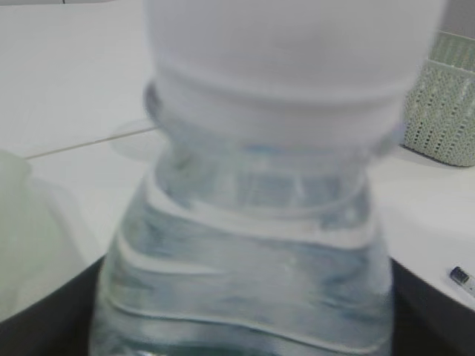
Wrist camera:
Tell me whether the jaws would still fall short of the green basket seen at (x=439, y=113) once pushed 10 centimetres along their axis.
Yes.
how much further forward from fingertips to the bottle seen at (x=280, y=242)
11.0 centimetres.
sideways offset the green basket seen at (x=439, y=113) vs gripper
Approximately 18.2 centimetres right.
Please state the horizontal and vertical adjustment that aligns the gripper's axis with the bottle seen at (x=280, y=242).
It's 2.6 centimetres right and 6.4 centimetres down.
